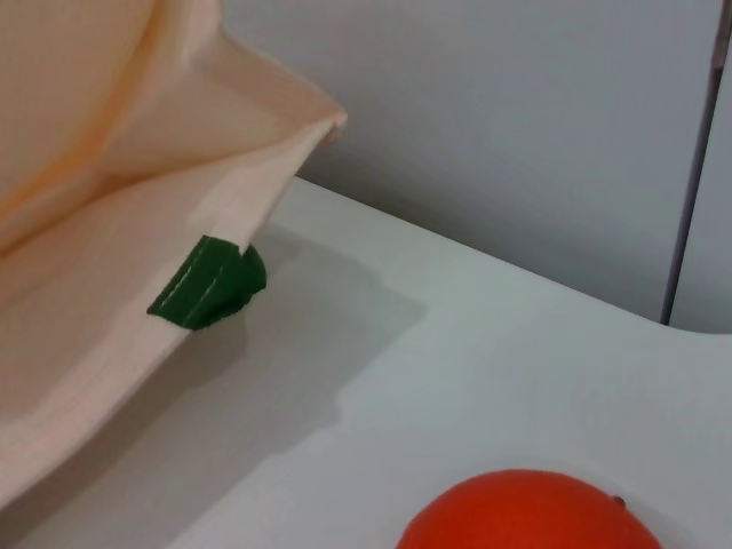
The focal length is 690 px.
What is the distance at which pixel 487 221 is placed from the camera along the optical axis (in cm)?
39.9

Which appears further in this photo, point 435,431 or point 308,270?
point 308,270

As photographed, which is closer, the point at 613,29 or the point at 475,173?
the point at 613,29

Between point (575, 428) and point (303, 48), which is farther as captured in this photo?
point (303, 48)

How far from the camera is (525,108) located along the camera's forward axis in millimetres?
340

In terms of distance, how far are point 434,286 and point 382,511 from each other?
0.122m

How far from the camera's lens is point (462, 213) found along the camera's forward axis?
1.340ft

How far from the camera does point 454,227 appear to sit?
16.51 inches

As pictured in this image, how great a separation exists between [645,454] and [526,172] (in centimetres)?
16.1

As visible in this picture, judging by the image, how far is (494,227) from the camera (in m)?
0.398

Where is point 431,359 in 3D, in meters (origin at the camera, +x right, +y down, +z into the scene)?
(0.025, 0.036, 0.301)

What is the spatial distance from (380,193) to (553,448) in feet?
0.759

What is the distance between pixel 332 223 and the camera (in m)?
0.390

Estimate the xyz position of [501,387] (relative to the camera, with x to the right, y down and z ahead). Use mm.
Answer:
(52, 45, 284)

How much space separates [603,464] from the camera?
0.252m

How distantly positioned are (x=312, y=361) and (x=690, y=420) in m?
0.154

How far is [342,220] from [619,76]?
162mm

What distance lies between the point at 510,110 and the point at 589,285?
0.105 m

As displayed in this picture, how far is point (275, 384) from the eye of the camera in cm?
30.3

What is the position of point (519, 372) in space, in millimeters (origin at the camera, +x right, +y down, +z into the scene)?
(61, 40, 289)

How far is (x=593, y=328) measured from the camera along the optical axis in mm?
303
